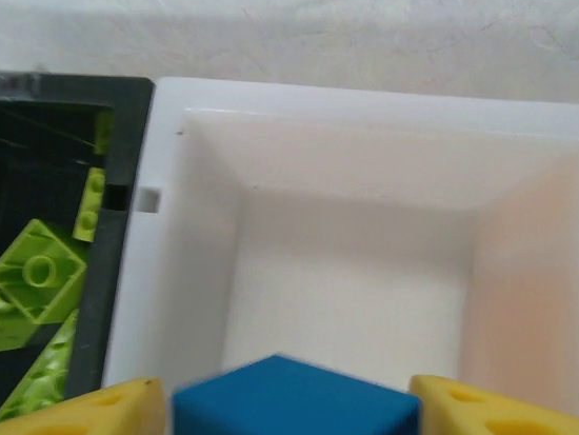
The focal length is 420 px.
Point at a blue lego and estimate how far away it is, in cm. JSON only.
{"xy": [281, 424], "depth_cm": 7.7}
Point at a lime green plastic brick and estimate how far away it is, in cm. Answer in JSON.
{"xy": [41, 270], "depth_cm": 17.1}
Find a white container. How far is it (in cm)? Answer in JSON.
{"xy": [323, 225], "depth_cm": 17.8}
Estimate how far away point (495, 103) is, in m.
0.102
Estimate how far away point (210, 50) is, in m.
0.198
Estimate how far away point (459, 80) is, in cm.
18.0
